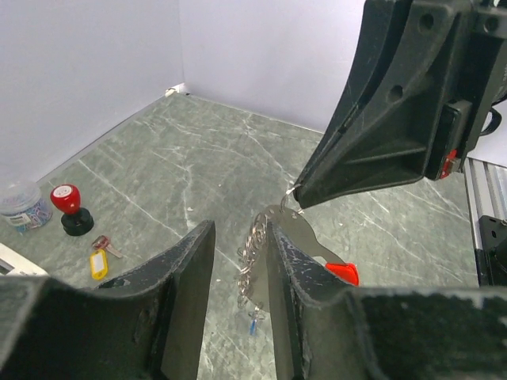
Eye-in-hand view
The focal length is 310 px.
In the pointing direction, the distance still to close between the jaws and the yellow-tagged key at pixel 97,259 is 5 in.
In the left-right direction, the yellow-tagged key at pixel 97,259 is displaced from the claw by 9 in left.
